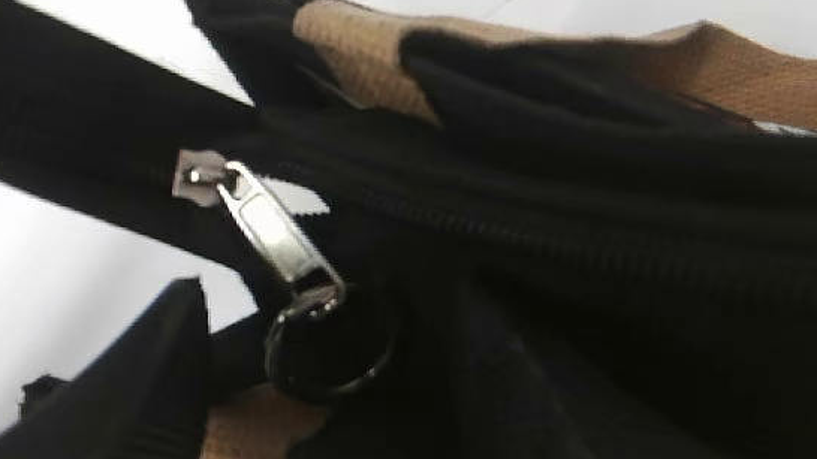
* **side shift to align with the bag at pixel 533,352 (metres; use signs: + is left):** -0.024
